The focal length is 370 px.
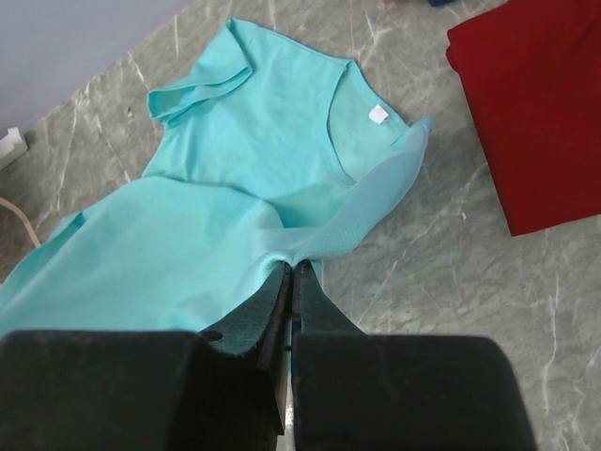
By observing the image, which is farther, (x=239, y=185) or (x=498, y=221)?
(x=239, y=185)

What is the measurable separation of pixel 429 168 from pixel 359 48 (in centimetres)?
16.4

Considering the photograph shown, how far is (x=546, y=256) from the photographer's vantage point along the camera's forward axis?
1.152 feet

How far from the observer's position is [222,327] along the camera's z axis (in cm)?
8.2

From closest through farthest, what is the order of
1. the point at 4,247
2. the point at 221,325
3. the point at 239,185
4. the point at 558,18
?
the point at 221,325
the point at 558,18
the point at 239,185
the point at 4,247

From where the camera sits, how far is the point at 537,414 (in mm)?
346

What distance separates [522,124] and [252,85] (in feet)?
1.002

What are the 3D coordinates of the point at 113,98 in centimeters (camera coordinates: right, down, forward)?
(-29.0, -18.7, 54.5)

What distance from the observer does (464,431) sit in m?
0.029

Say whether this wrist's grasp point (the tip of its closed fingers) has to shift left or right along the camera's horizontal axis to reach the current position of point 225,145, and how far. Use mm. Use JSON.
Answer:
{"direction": "left", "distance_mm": 97}

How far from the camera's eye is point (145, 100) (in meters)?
0.524

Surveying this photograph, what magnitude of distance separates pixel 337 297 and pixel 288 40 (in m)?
0.314

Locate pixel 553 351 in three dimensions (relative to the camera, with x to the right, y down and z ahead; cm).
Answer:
(23.2, 12.1, 34.4)

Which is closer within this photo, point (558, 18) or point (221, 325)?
point (221, 325)

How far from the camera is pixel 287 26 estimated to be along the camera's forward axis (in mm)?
457

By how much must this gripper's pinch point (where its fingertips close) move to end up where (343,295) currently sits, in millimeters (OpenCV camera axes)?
(45, 62, 264)

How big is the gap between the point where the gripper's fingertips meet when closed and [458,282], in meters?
0.279

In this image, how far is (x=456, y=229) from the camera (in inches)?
14.91

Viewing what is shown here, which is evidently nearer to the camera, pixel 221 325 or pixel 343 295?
pixel 221 325

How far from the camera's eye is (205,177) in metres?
0.463

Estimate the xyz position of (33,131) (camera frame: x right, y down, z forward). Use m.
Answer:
(-0.450, -0.152, 0.598)

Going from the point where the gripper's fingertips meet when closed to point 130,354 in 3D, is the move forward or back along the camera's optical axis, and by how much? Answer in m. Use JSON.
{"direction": "back", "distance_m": 0.116}

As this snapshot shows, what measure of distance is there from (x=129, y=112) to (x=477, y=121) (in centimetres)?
46.4

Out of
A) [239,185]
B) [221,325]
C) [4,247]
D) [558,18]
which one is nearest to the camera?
[221,325]

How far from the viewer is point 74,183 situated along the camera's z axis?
0.560m

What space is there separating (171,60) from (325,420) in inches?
22.63
